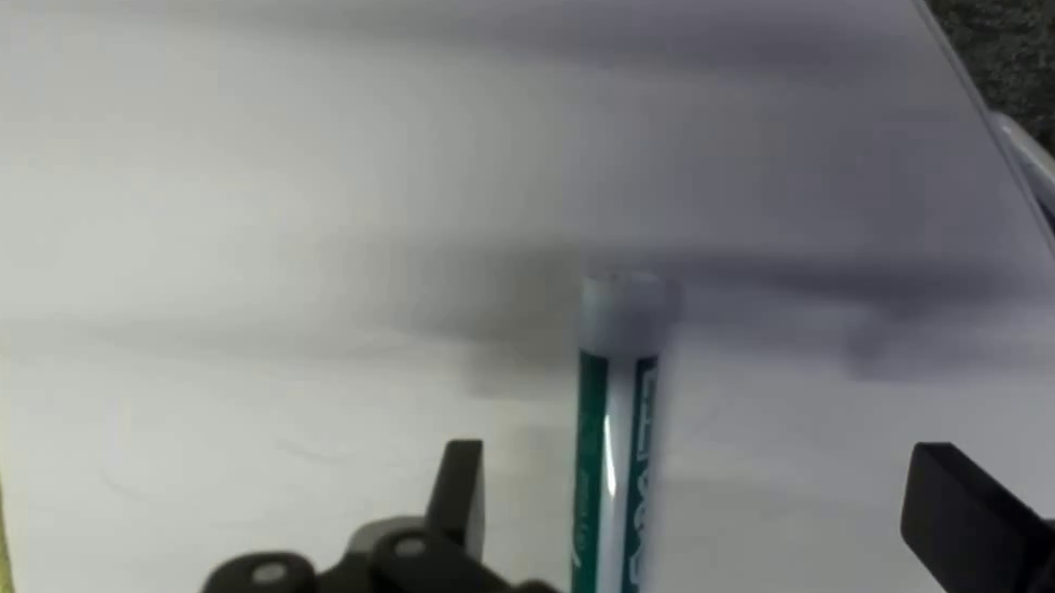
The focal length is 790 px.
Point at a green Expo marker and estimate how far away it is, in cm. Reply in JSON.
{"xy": [624, 309], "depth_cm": 19.0}
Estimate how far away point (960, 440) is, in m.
0.209
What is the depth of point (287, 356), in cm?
18.7
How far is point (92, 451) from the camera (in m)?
0.191
